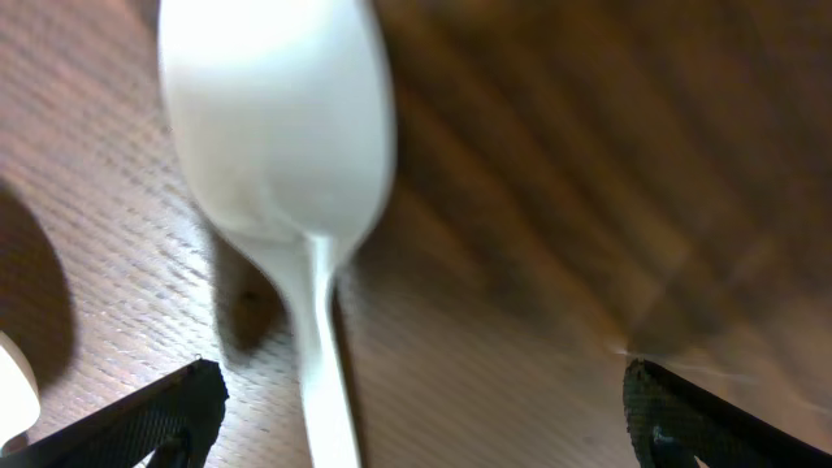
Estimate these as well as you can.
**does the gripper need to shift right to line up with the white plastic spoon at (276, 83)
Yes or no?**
No.

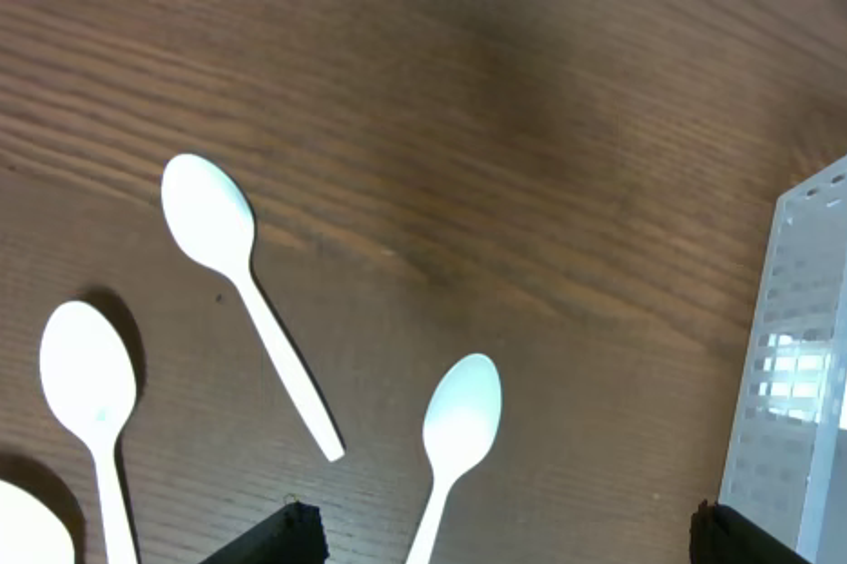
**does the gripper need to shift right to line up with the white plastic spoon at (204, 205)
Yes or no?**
No.

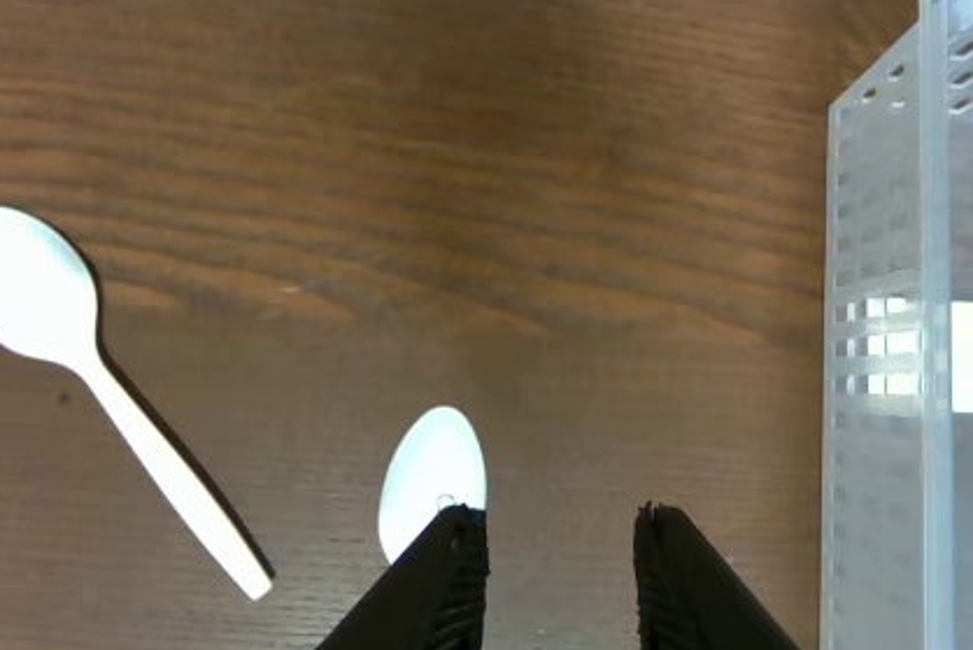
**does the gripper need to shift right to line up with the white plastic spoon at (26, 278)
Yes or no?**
No.

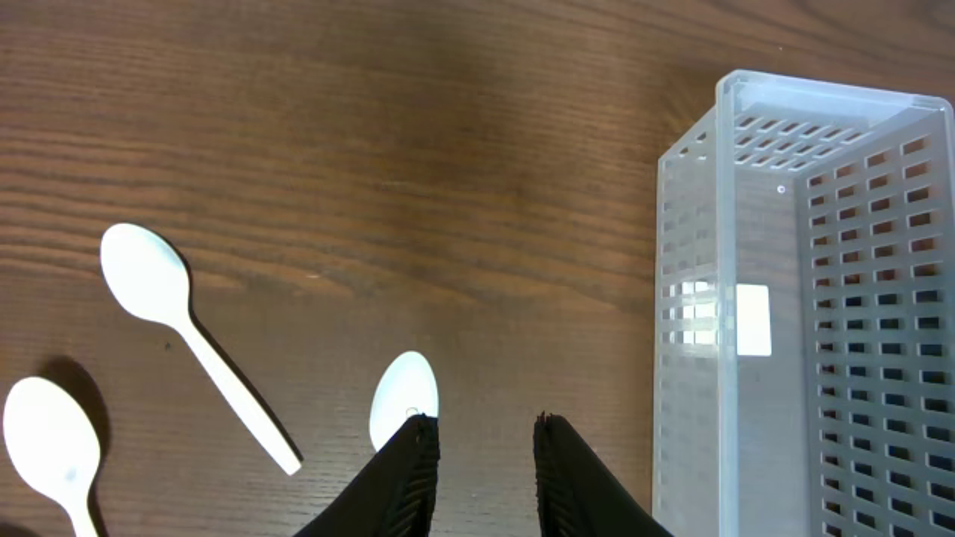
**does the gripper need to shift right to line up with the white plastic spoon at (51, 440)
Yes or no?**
No.

